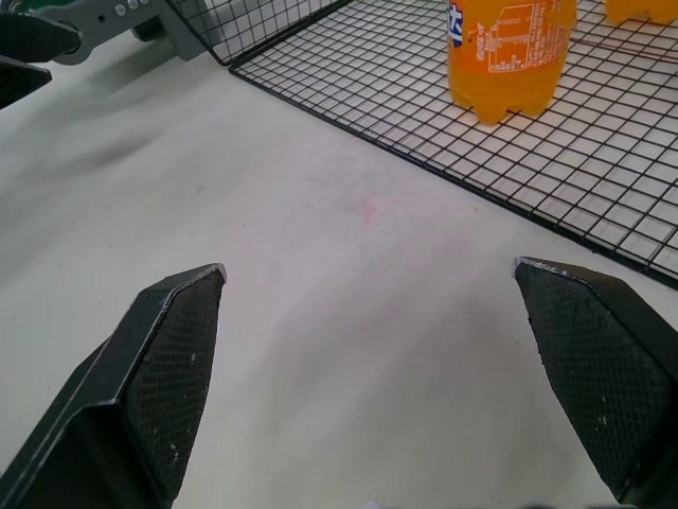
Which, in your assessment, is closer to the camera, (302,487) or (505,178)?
(302,487)

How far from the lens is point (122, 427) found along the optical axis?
0.189 ft

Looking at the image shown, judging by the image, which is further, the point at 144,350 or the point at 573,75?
the point at 573,75

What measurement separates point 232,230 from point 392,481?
14.4 centimetres

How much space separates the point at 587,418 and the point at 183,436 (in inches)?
2.87

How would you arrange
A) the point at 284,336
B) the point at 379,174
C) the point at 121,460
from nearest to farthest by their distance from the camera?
the point at 121,460 < the point at 284,336 < the point at 379,174

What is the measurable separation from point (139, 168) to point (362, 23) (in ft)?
0.72

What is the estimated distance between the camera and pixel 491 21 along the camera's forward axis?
7.62 inches

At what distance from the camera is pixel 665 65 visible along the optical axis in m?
0.23

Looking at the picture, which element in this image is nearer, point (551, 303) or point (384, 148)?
point (551, 303)

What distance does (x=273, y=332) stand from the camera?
173mm

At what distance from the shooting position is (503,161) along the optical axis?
0.21m

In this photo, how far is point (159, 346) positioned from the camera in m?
0.07

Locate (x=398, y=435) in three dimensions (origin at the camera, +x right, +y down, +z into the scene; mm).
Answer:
(21, 59, 135)

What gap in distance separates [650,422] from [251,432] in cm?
11.9

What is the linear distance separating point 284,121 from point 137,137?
118mm

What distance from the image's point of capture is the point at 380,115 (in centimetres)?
26.3

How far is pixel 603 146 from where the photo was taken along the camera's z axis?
0.21 meters

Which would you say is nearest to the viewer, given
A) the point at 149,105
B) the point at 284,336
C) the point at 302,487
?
the point at 302,487

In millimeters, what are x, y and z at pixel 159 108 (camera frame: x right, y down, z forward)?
(-139, -116, 330)

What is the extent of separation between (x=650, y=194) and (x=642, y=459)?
157 mm

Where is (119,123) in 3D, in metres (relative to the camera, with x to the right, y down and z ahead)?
(-0.171, -0.103, 0.329)

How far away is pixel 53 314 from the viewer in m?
0.21
